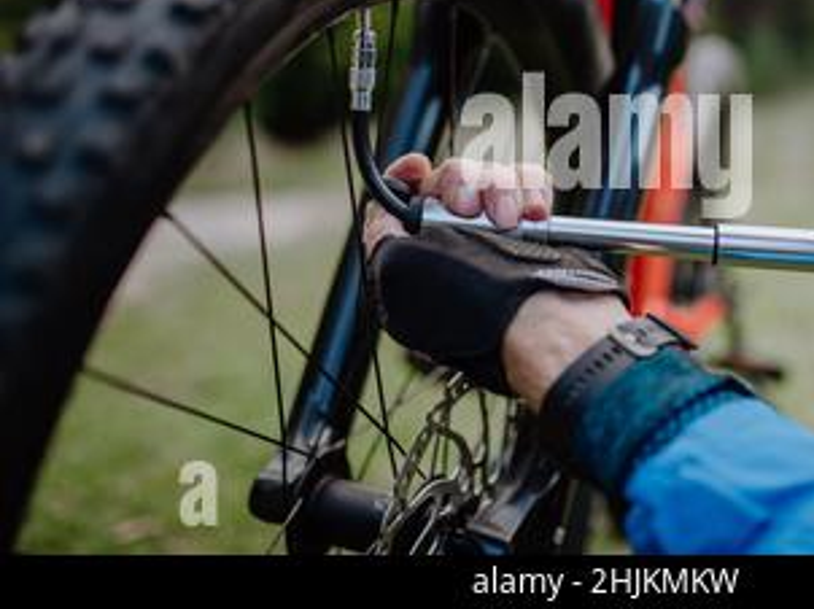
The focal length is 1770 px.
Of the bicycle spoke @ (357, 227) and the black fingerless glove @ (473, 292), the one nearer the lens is the black fingerless glove.
